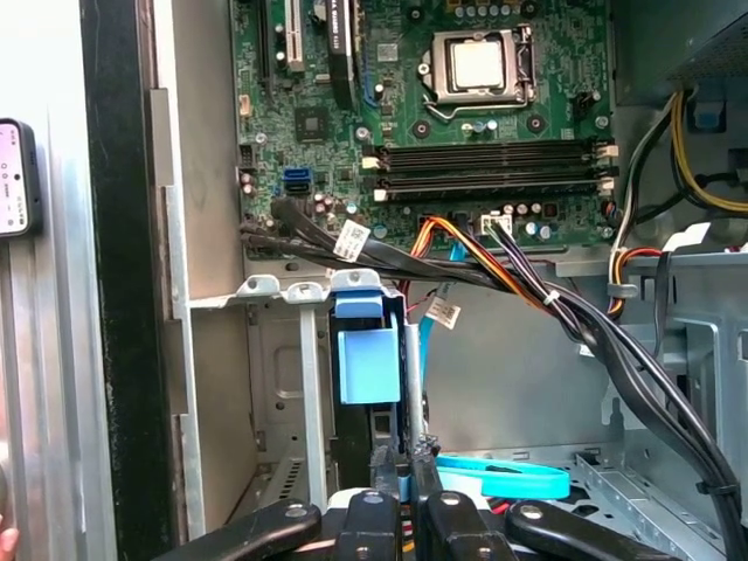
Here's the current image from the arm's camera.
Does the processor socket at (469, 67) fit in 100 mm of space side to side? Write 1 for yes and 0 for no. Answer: 1
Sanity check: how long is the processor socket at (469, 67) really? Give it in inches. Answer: Maybe 2.9 in.
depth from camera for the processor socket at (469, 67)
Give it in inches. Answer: Roughly 11.6 in.
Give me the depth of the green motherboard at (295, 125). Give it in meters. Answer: Maybe 0.298 m.
